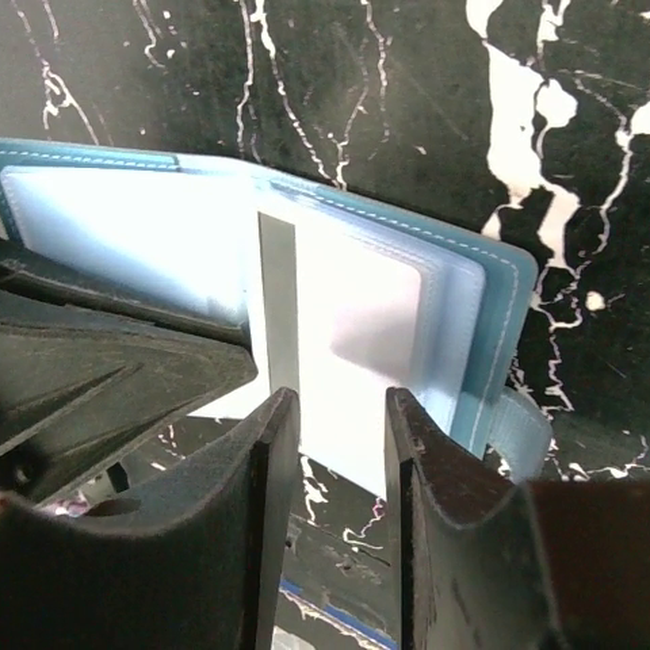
fingertip-to-soft blue bifold card holder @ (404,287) lateral offset ... Right by 1.7 cm
the soft blue bifold card holder depth along approach from the fingertips ... 2.0 cm
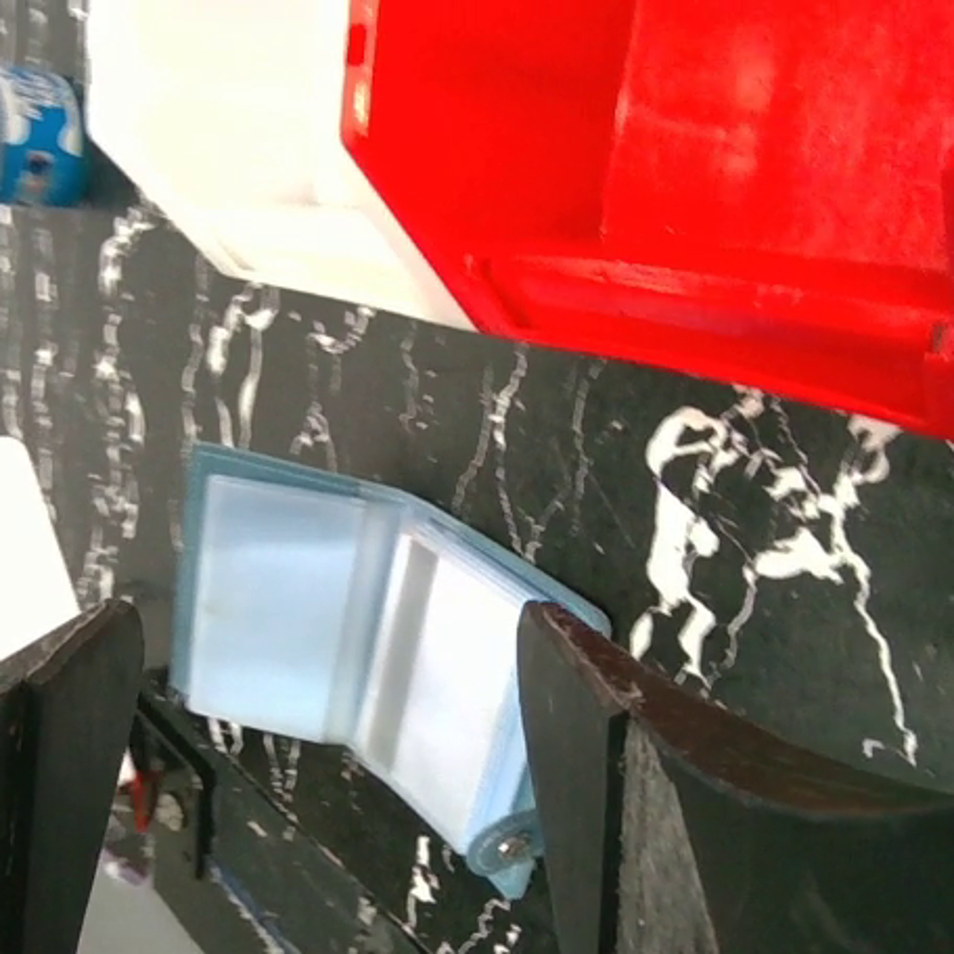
fingertip-to-soft blue bifold card holder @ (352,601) lateral offset ... Right by 0.3 cm
the red plastic bin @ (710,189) depth along approach from the fingertips ... 10.3 cm
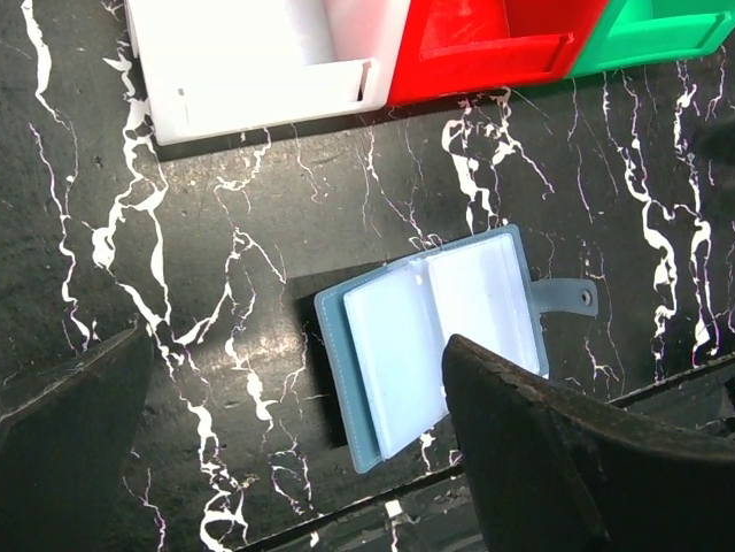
fingertip-to-red bin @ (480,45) lateral offset ... Right by 9.6 cm
the red bin depth along approach from the fingertips ... 17.6 cm
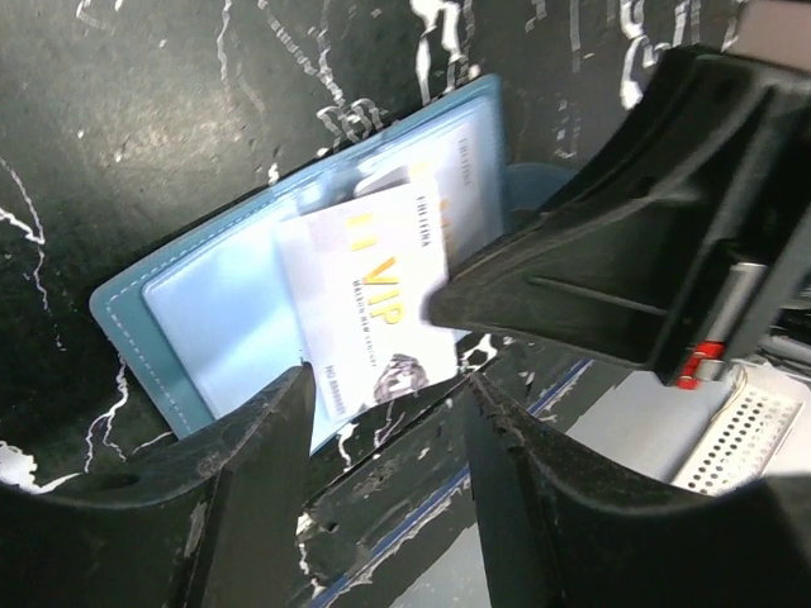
fingertip-to-soft blue bifold card holder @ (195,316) lateral offset ... Left by 5.4 cm
the soft blue bifold card holder depth along approach from the fingertips ... 1.6 cm
